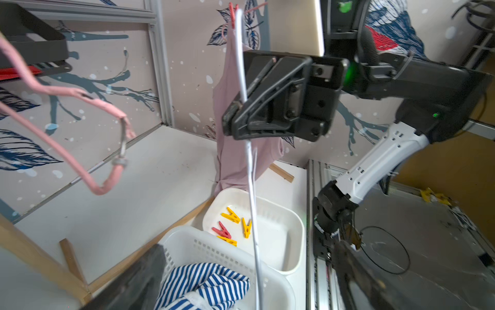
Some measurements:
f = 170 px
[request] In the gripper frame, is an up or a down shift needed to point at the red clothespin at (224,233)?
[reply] down
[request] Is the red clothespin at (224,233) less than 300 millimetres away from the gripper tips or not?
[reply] no
